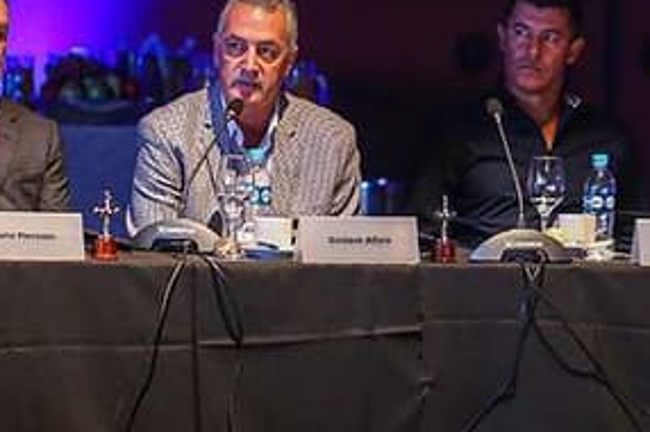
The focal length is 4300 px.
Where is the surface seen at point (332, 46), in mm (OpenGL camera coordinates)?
(25, 533, -13533)

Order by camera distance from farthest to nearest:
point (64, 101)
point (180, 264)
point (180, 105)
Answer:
point (64, 101) → point (180, 105) → point (180, 264)

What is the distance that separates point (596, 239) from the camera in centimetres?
792

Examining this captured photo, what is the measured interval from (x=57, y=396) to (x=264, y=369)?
392 mm

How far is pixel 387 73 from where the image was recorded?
44.8ft

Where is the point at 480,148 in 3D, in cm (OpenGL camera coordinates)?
(33, 14, -926)

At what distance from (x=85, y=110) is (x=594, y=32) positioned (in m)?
2.64

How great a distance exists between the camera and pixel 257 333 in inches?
289

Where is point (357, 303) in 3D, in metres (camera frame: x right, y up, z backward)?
(0.06, -0.15, -7.42)

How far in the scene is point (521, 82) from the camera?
30.3 ft

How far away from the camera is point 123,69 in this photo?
12103 mm

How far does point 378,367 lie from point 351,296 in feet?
0.46

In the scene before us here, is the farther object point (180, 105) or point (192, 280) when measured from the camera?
point (180, 105)

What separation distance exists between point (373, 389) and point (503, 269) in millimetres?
309

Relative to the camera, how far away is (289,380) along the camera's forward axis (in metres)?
7.38

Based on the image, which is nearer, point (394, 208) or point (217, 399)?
point (217, 399)

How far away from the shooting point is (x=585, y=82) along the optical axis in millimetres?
13828

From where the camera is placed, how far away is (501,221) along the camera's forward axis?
30.0 feet

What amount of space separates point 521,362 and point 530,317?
3.3 inches

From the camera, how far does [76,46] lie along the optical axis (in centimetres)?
1311

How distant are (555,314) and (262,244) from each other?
1.75 ft

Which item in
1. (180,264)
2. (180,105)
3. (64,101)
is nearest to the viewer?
(180,264)

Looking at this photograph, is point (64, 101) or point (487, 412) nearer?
point (487, 412)
